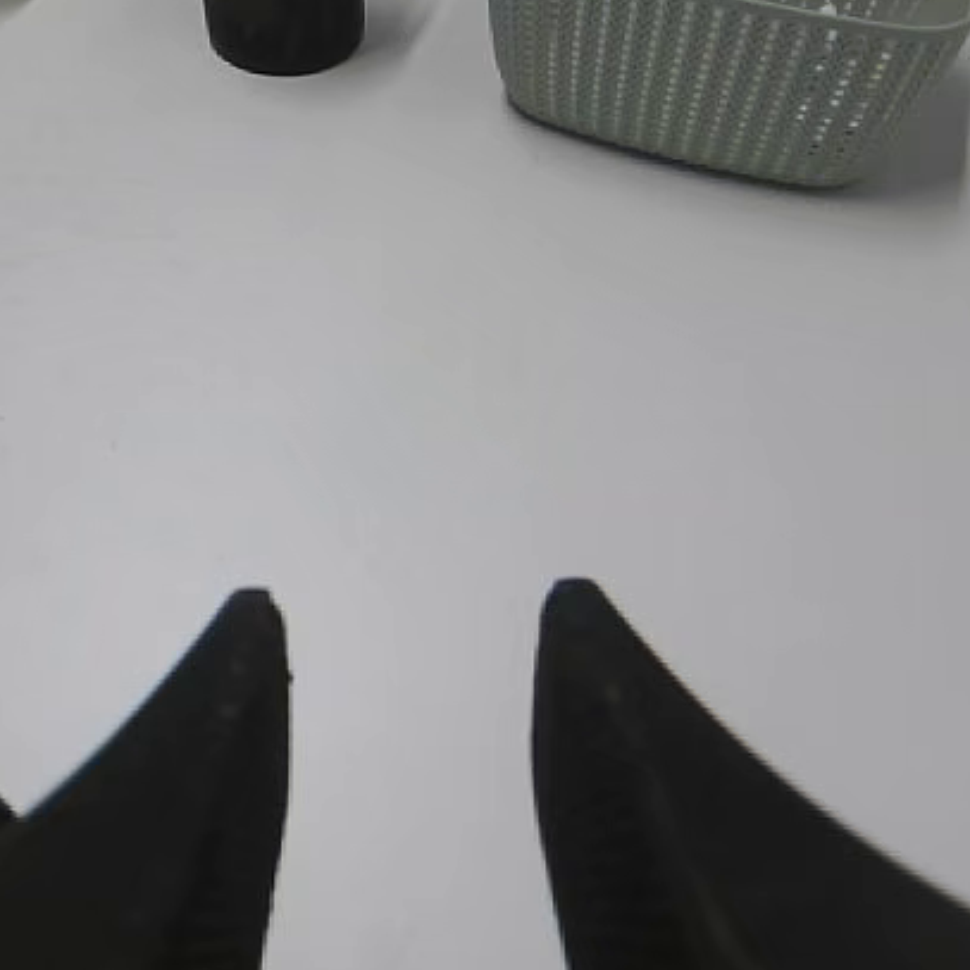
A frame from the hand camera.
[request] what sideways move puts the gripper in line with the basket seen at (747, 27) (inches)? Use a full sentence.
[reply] In the left-right direction, the basket seen at (747, 27) is displaced from the claw by 5.2 in to the right.
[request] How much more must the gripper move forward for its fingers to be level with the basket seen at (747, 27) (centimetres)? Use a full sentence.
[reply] Only counting the approach direction, the basket seen at (747, 27) is forward of the fingertip plane by 36.7 cm.
